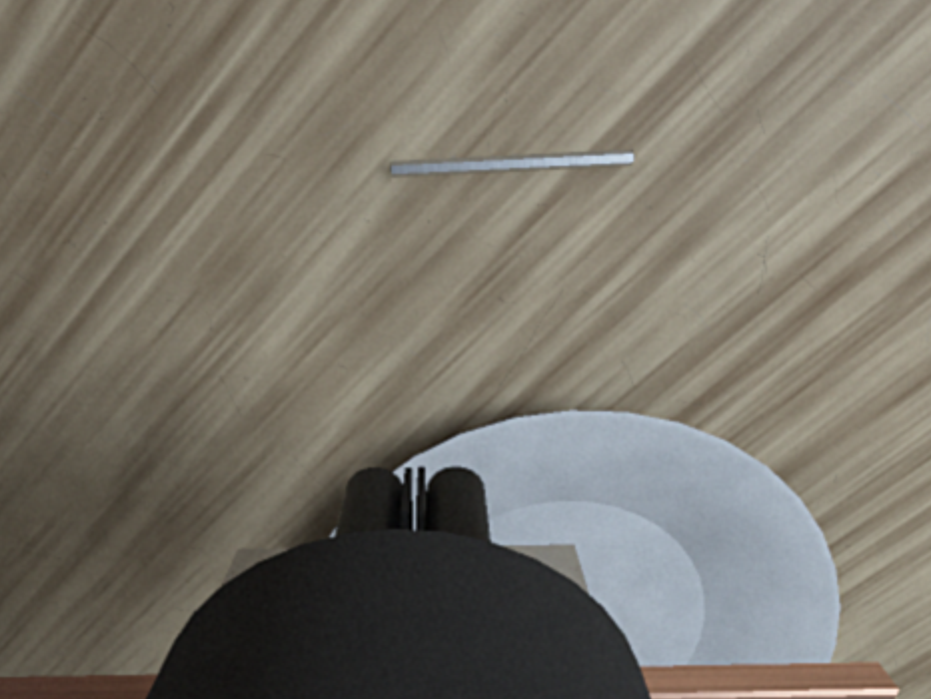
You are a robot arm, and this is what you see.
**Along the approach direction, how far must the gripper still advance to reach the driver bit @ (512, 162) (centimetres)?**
roughly 10.3cm

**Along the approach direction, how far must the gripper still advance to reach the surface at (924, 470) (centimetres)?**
roughly 10.4cm

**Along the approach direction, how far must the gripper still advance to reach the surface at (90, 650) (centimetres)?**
roughly 10.8cm

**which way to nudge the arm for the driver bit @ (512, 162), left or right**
right

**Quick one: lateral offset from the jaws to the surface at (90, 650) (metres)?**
left by 0.140m

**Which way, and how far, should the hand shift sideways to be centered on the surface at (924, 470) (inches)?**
right by 7.1in

